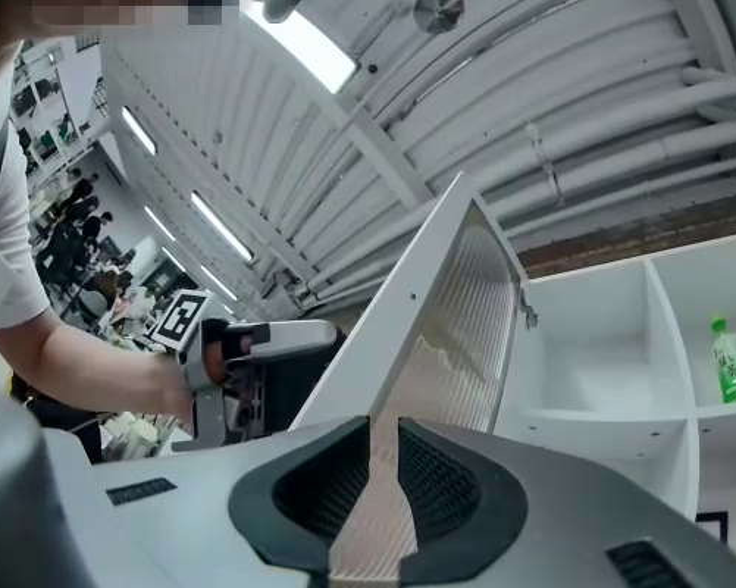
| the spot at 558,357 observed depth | 465 mm |
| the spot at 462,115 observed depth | 997 mm |
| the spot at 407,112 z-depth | 1131 mm |
